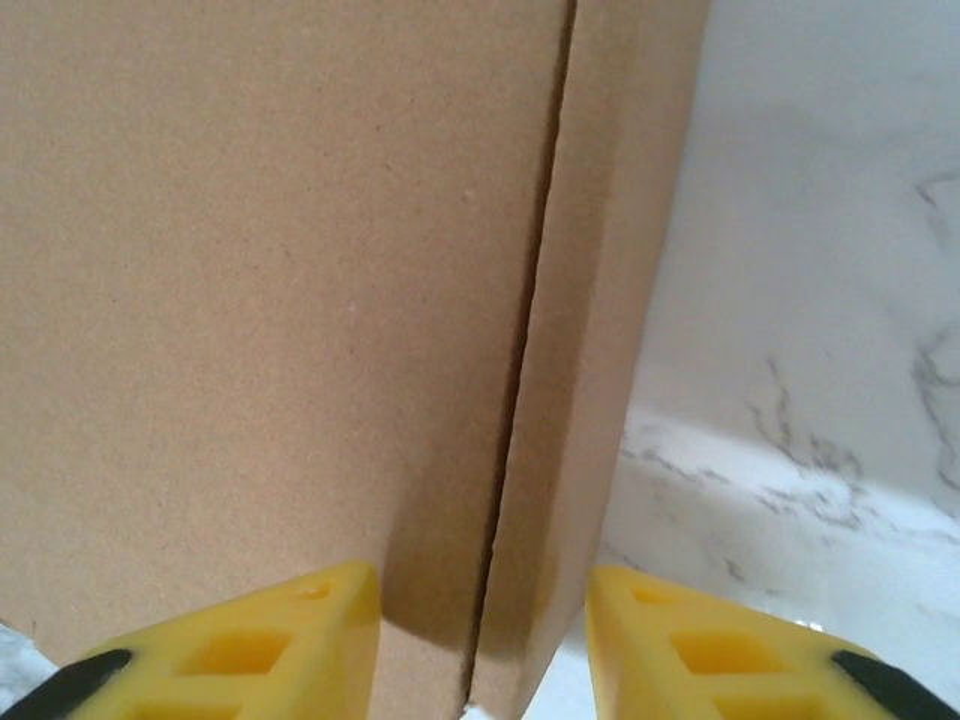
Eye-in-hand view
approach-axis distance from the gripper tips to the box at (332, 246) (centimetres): 1.9
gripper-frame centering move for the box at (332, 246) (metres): left by 0.023 and up by 0.051
